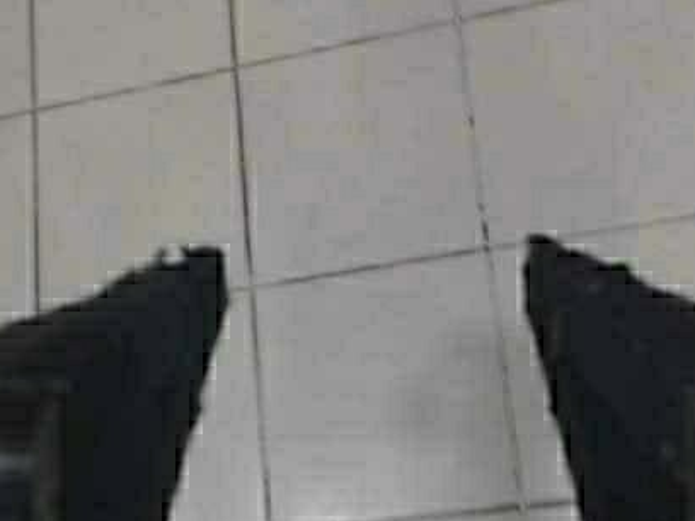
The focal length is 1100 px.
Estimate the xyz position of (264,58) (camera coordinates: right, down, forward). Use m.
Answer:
(-0.102, -0.250, 1.361)

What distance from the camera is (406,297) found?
125.0cm

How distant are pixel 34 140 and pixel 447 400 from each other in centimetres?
63.6

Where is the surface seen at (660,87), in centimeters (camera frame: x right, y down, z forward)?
(35.2, -19.5, 121.6)

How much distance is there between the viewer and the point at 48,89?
1444 millimetres

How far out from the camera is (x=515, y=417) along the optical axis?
1.190 meters

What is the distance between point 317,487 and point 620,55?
596 millimetres

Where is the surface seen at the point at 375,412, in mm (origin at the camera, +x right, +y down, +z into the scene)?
(32, 169, 1235)

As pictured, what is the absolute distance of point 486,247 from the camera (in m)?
1.237

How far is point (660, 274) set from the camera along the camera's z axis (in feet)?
3.871

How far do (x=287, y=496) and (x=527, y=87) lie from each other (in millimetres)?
538

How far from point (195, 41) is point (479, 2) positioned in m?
0.365

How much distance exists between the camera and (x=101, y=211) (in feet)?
4.543

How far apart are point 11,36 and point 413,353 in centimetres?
70.0

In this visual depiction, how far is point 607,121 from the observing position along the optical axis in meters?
1.225

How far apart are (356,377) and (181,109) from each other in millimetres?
408

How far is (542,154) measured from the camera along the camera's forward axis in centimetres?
123.8

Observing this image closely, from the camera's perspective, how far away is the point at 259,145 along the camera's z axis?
1.340 m
